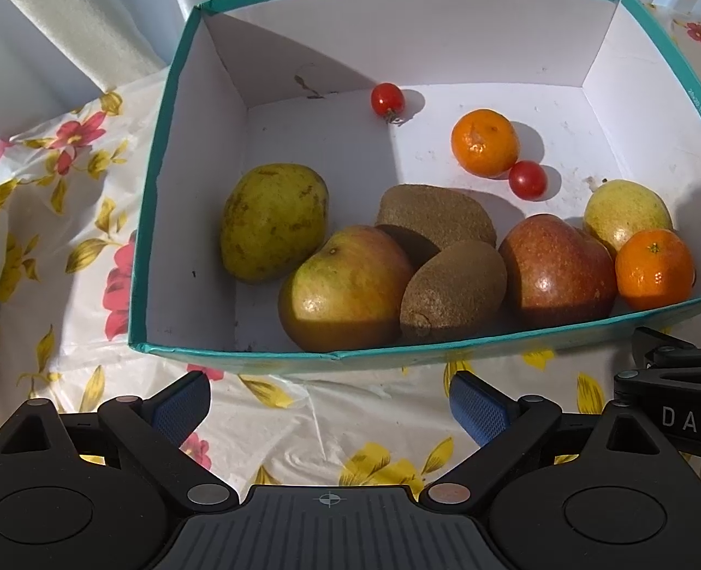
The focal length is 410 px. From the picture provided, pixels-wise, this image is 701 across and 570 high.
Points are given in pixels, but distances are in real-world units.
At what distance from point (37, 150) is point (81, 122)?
0.058 m

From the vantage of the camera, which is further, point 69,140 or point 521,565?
point 69,140

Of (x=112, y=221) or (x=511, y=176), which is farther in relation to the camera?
(x=112, y=221)

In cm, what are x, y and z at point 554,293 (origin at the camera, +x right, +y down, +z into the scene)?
(9.6, 0.4, 17.5)

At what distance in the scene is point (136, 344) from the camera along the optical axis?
0.137 meters

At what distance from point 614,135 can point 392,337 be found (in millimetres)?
240

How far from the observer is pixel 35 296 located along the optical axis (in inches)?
10.75

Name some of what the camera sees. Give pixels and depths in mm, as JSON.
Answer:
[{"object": "cherry tomato", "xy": [528, 180], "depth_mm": 235}]

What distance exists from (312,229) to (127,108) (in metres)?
0.252

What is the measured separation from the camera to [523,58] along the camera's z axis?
25.1 cm

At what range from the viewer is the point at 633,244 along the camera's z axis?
16.6cm

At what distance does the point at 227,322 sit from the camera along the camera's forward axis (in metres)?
0.235

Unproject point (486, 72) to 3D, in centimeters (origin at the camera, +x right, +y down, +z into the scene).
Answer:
(10.6, -16.1, 27.0)

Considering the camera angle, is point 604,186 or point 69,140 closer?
point 604,186

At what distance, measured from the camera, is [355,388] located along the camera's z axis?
230 mm

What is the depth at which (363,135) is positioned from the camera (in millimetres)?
277

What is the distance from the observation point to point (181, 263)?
183 mm

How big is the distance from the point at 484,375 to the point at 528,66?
22.9cm
